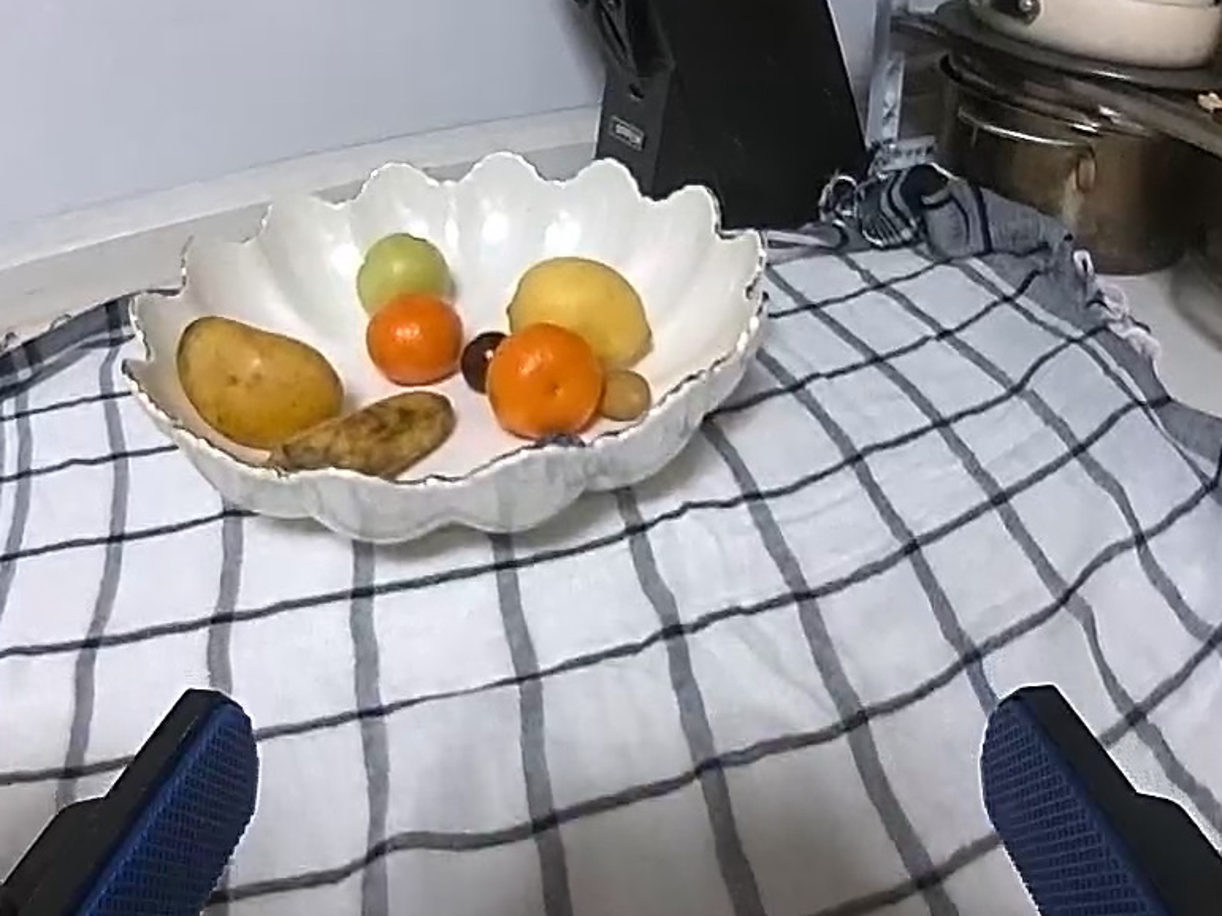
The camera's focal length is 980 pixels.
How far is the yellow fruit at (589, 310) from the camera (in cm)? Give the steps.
Actual size: about 6.5 cm
Edge pixels: (518, 280), (650, 336)
Size in pixels = sqrt((650 - 518)^2 + (336 - 280)^2) = 143 px
Depth = focal length * actual size / size in pixels = 980 * 6.5 / 143 = 44.5 cm
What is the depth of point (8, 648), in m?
0.32
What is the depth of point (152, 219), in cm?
55.4
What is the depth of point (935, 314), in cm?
52.0
